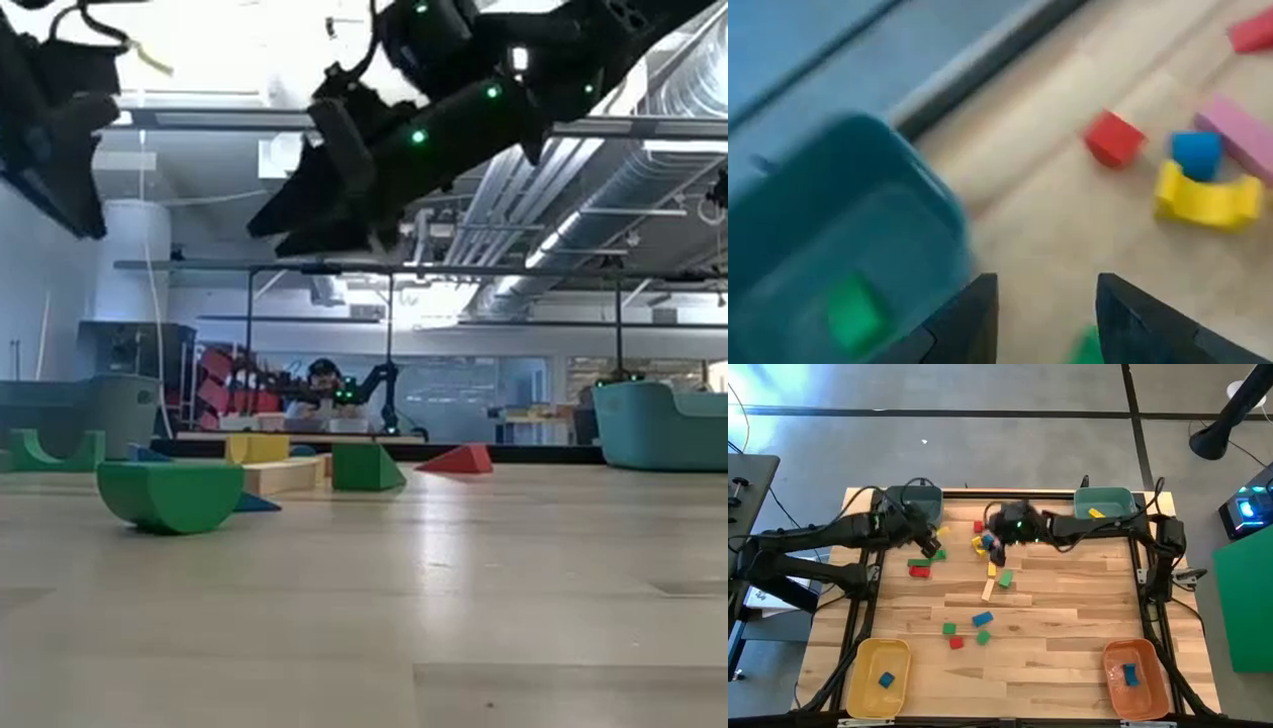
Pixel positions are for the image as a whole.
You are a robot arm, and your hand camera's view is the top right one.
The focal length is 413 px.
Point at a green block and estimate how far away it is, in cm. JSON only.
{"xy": [854, 312], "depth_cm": 29.1}
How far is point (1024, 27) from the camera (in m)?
0.364
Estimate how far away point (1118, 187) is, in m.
0.312
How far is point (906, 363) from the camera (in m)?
0.061
